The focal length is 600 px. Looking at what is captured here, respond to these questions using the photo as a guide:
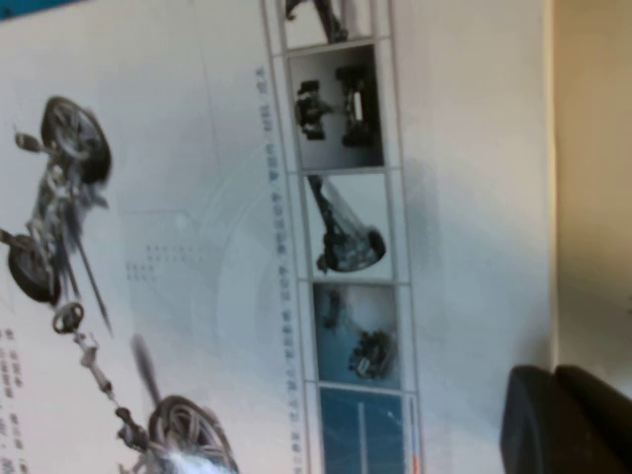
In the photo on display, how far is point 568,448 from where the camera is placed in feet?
0.276

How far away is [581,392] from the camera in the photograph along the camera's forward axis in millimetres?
101

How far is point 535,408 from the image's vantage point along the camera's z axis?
0.321ft

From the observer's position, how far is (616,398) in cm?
9.9

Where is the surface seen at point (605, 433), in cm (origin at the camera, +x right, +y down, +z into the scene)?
(4.3, 2.7, 9.0)

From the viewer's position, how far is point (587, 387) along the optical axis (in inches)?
4.05

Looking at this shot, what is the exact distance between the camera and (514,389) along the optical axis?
11.2 centimetres

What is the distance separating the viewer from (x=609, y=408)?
0.315ft

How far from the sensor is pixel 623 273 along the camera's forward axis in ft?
0.404

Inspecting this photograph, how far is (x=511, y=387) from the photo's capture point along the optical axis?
4.54 inches

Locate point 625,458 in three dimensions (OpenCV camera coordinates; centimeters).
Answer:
(4.3, 2.9, 8.3)
